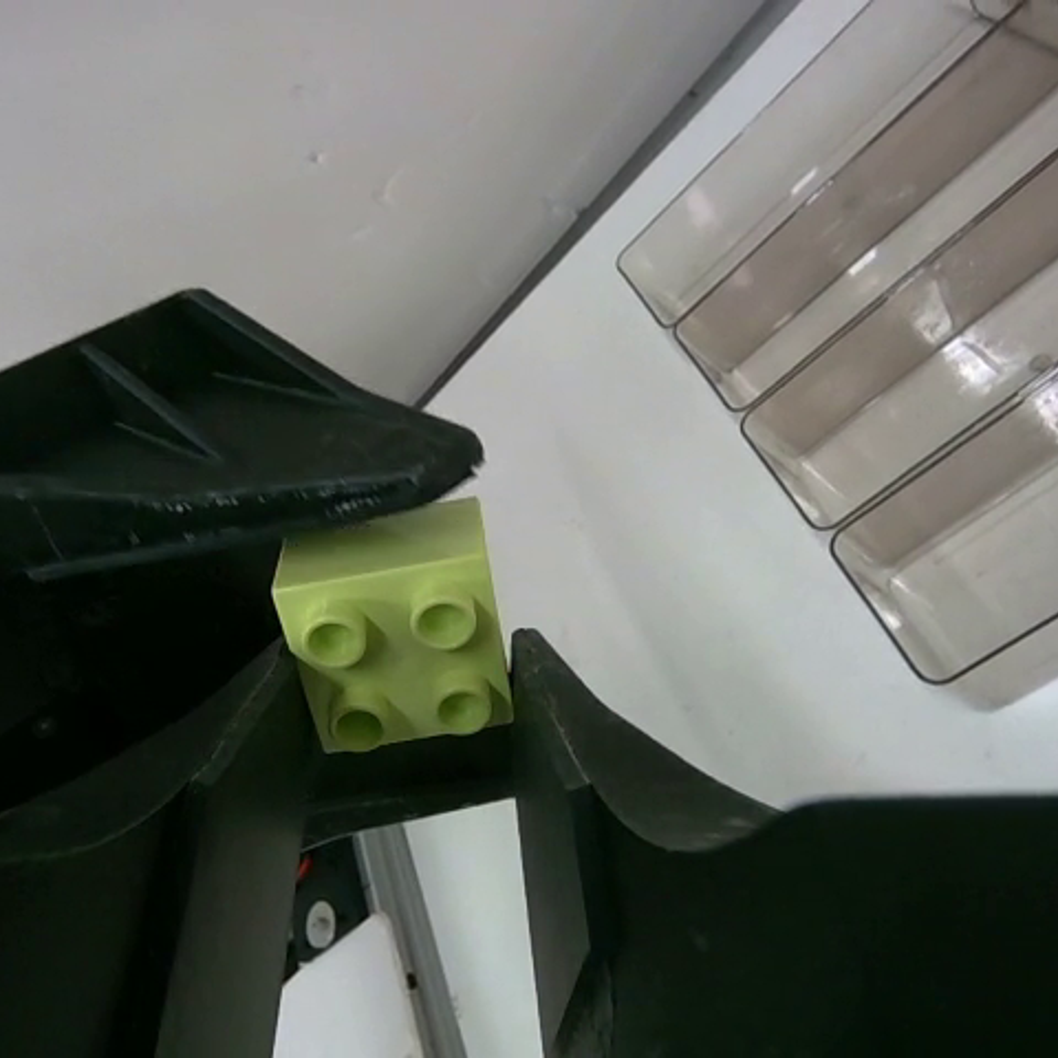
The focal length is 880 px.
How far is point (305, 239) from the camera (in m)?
0.68
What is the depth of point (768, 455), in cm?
41.7
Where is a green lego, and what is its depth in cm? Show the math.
Location: (384, 605)
Opposite edges: (288, 646), (497, 611)
Apparent size = √((497 - 288)² + (646 - 611)²) = 212 px
Physical size ≈ 3.2 cm
Distance = focal length · physical size / apparent size = 880 · 3.2 / 212 = 13.3 cm
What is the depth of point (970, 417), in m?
0.40
